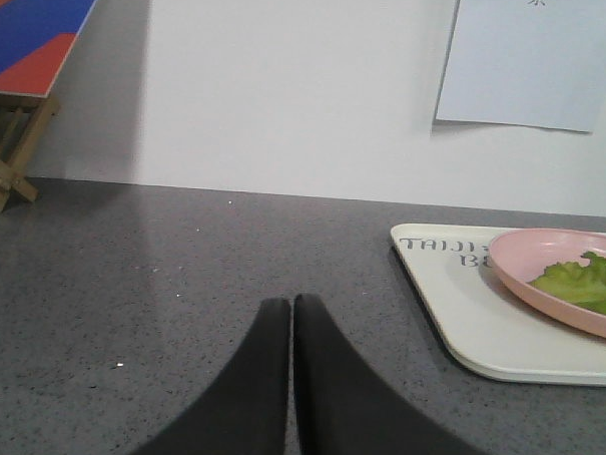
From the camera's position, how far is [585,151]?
0.668 metres

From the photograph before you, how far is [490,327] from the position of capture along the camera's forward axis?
0.388 metres

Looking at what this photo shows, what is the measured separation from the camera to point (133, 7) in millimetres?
616

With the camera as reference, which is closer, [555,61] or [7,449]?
[7,449]

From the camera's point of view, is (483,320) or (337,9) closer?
(483,320)

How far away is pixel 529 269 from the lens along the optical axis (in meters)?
0.480

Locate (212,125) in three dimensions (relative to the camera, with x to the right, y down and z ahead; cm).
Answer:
(-12.3, -13.9, 66.7)

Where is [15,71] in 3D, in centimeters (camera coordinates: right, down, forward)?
(-25.1, -13.6, 42.1)

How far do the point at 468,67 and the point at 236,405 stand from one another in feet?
2.085

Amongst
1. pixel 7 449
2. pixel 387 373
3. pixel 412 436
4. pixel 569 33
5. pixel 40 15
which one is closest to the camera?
pixel 412 436

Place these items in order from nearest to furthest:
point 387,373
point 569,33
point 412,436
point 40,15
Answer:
point 412,436 → point 387,373 → point 40,15 → point 569,33

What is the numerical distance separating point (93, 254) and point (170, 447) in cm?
44.2

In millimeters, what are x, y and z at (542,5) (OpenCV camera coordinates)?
(289, -269, 599)

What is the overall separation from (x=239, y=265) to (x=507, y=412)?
253 millimetres

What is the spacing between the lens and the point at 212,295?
40.4 centimetres

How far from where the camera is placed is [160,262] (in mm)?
459

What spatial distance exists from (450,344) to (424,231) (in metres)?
0.240

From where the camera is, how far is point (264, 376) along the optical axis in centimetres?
8.2

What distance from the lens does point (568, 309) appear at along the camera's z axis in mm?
373

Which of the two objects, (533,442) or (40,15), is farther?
(40,15)

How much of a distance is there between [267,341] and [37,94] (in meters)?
0.416

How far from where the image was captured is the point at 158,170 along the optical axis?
692 mm

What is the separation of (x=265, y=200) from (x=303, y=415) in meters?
0.579
